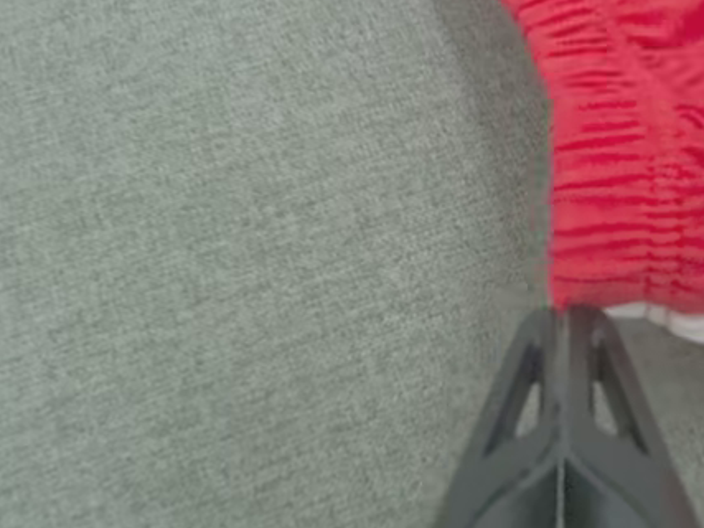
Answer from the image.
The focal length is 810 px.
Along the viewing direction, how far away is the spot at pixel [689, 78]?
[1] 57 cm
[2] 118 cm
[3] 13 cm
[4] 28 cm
[3]
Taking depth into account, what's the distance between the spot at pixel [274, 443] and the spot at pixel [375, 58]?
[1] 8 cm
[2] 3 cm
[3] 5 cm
[1]
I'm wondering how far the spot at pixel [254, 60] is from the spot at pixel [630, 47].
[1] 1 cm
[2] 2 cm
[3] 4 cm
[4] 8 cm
[4]
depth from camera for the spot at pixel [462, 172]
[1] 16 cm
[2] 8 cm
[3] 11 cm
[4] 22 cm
[1]
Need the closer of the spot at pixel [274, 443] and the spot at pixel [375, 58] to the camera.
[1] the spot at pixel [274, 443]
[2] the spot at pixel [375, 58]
[1]
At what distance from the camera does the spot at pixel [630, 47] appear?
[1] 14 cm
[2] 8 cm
[1]
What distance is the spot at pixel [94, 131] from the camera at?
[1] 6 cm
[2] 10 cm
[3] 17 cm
[3]
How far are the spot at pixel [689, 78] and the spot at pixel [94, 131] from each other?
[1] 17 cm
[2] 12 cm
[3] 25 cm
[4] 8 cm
[2]
